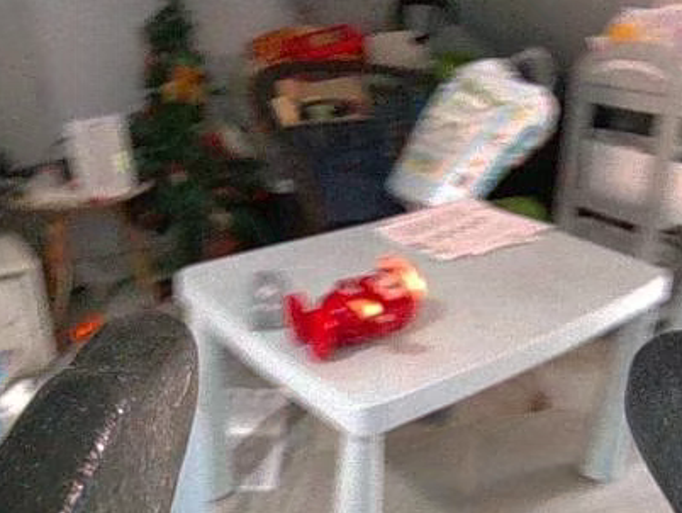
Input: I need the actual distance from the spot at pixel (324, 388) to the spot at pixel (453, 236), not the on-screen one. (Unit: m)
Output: 0.526 metres
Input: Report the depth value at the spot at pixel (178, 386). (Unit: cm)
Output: 8.4 centimetres
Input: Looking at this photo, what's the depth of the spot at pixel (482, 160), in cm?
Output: 148.7 centimetres
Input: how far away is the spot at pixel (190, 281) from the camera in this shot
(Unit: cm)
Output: 110.6 centimetres
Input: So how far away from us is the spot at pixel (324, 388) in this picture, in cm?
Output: 84.1 centimetres
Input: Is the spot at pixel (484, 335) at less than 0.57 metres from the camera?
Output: nope
